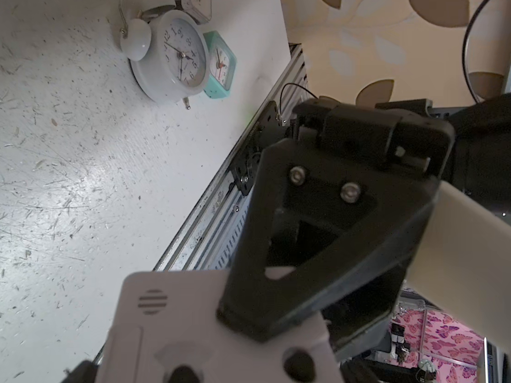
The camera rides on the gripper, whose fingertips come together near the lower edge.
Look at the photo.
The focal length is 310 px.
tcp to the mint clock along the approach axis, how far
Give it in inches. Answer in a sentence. The fingertips would draw even with the mint clock after a forward move of 15.5 inches.
